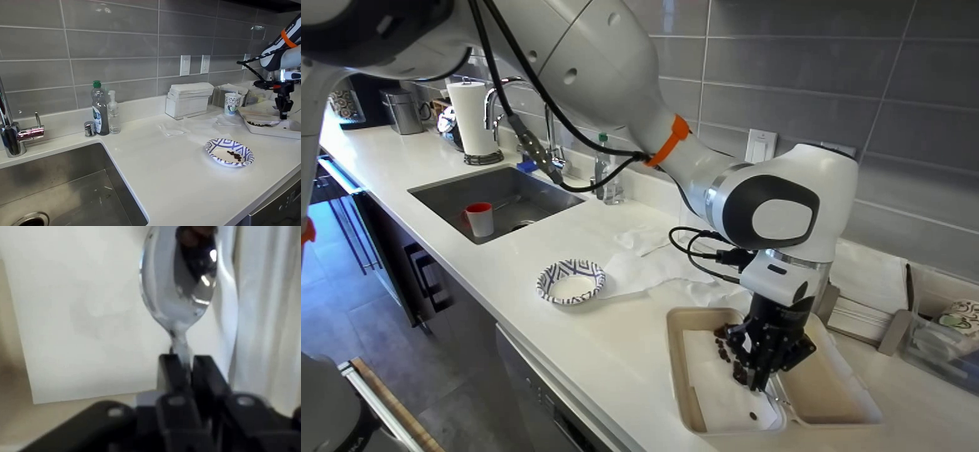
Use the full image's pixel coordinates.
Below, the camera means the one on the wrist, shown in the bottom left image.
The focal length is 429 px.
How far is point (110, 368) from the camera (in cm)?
23.4
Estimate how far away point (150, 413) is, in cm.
13.0
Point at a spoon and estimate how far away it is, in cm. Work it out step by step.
Pixel: (176, 278)
Edge pixels: (141, 277), (213, 289)
Apparent size = √((213 - 141)² + (289 - 277)²) = 73 px
Physical size ≈ 3.1 cm
Depth = focal length · physical size / apparent size = 429 · 3.1 / 73 = 18.2 cm
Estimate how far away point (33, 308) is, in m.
0.220
